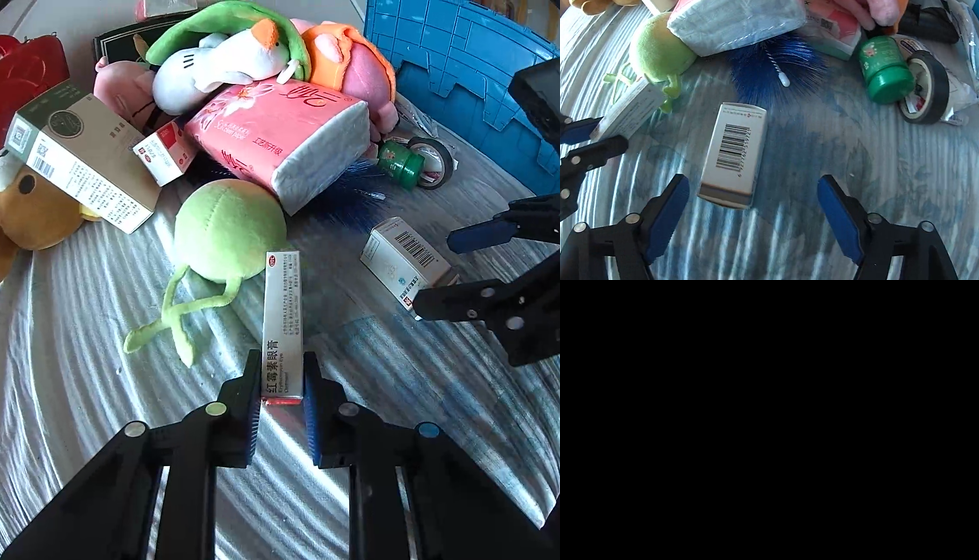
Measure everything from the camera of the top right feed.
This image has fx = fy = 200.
- Compute the real length of the white barcode box at (736, 150). Measure in metres. No need to be exact.
= 0.06
- Quick check: width of the white barcode box at (736, 150), in metres? No need to be exact.
= 0.03
- Compute the depth of the blue brush at (780, 62) in camera coordinates. Measure in metres. No need to be exact.
= 0.13
